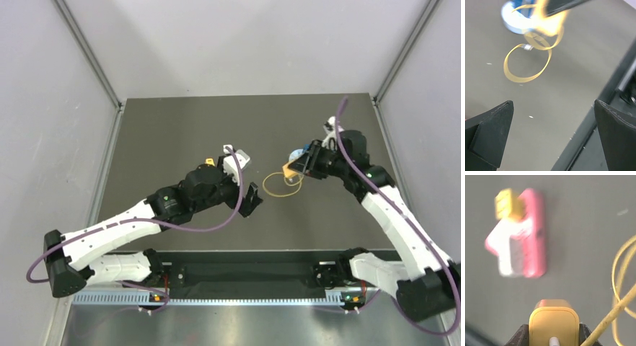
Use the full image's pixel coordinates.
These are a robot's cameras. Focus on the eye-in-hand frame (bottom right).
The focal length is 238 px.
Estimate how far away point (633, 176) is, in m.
0.32
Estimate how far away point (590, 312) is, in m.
0.38
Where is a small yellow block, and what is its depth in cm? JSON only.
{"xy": [506, 204], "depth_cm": 38.1}
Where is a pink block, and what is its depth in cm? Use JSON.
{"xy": [526, 234], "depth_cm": 42.1}
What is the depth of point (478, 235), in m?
0.58
